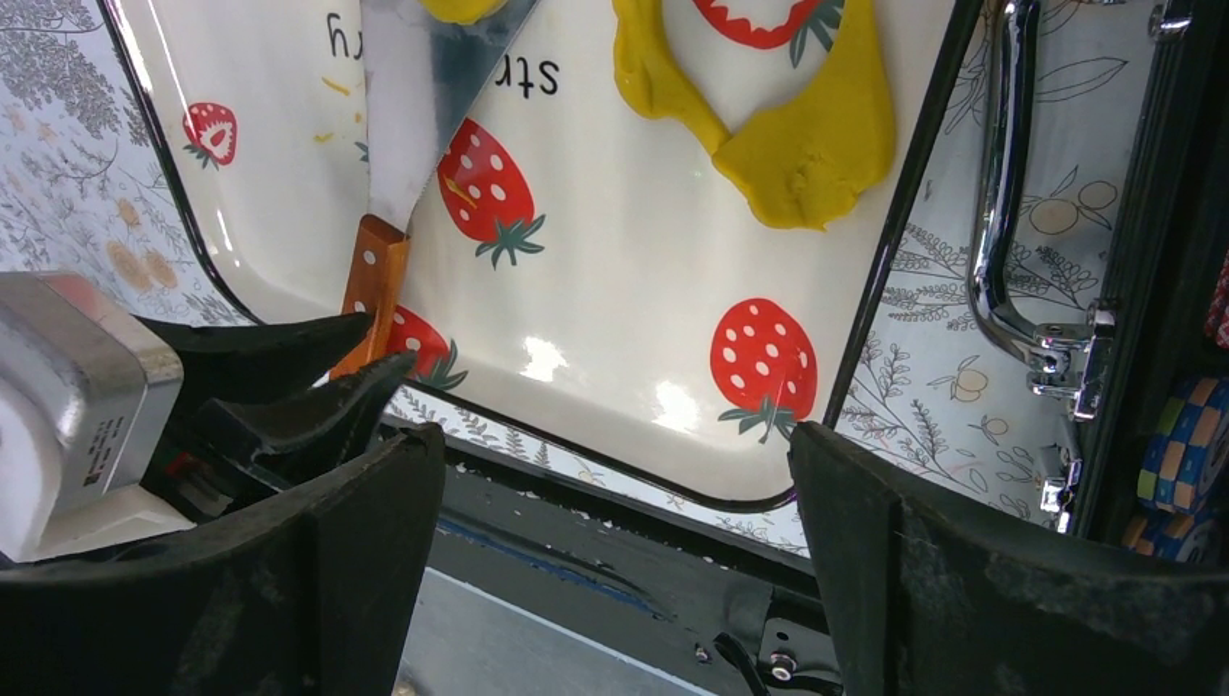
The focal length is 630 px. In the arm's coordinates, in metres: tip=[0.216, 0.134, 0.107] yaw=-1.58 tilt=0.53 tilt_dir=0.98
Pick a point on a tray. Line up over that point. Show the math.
Tray: at (245, 65)
Spot straight below the gripper: (744, 264)
Error right in the image ≈ -0.236 m
Error up in the image ≈ 0.052 m
Image right, in the arm's axes = (cos(yaw), sin(yaw)) = (cos(-1.58), sin(-1.58)) = (-0.009, -1.000)
Image up, in the arm's axes = (-sin(yaw), cos(yaw)) = (1.000, -0.009)
Move = error right × image right + error up × image up = -0.236 × (-0.009, -1.000) + 0.052 × (1.000, -0.009) = (0.054, 0.236) m
Goal = tip + move = (0.216, 0.134) + (0.054, 0.236) = (0.270, 0.370) m
Length of the move = √(0.054² + 0.236²) = 0.242 m
Lined up before moving (within 0.02 m)? 0.242 ≥ 0.02, so no
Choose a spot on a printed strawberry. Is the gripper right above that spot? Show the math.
Printed strawberry: at (484, 187)
Spot straight below the gripper: (744, 264)
Error right in the image ≈ -0.110 m
Error up in the image ≈ 0.012 m
Image right, in the arm's axes = (cos(yaw), sin(yaw)) = (cos(-1.58), sin(-1.58)) = (-0.009, -1.000)
Image up, in the arm's axes = (-sin(yaw), cos(yaw)) = (1.000, -0.009)
Move = error right × image right + error up × image up = -0.110 × (-0.009, -1.000) + 0.012 × (1.000, -0.009) = (0.013, 0.110) m
Goal = tip + move = (0.216, 0.134) + (0.013, 0.110) = (0.229, 0.244) m
Length of the move = √(0.013² + 0.110²) = 0.111 m
Lined up (within 0.02 m)? 0.111 ≥ 0.02, so no
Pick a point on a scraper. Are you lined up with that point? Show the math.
Scraper: at (428, 58)
Spot straight below the gripper: (744, 264)
Error right in the image ≈ -0.129 m
Error up in the image ≈ 0.061 m
Image right, in the arm's axes = (cos(yaw), sin(yaw)) = (cos(-1.58), sin(-1.58)) = (-0.009, -1.000)
Image up, in the arm's axes = (-sin(yaw), cos(yaw)) = (1.000, -0.009)
Move = error right × image right + error up × image up = -0.129 × (-0.009, -1.000) + 0.061 × (1.000, -0.009) = (0.062, 0.128) m
Goal = tip + move = (0.216, 0.134) + (0.062, 0.128) = (0.278, 0.262) m
Length of the move = √(0.062² + 0.128²) = 0.142 m
Lined up (within 0.02 m)? 0.142 ≥ 0.02, so no
